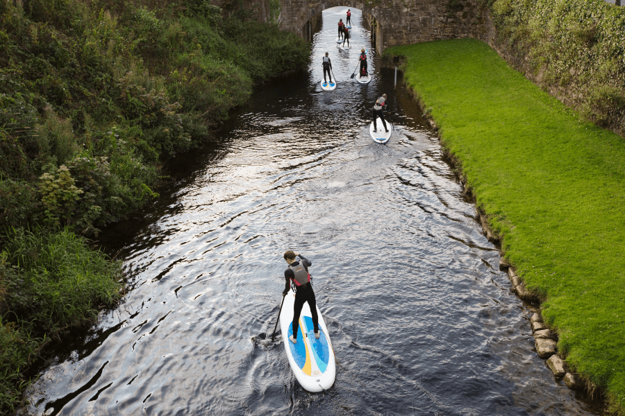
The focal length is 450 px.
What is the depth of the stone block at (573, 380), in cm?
794.5
